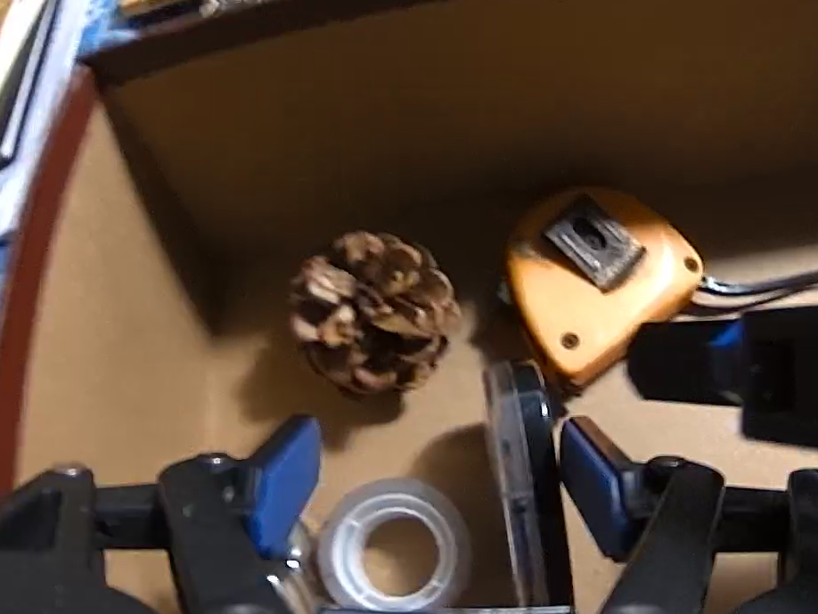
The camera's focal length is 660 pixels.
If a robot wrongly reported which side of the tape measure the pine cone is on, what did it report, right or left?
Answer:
Right.
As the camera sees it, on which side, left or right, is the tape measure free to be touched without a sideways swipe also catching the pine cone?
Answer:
Right.
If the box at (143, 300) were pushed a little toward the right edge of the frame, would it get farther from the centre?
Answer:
No.
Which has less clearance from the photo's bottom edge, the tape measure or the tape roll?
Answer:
The tape roll.
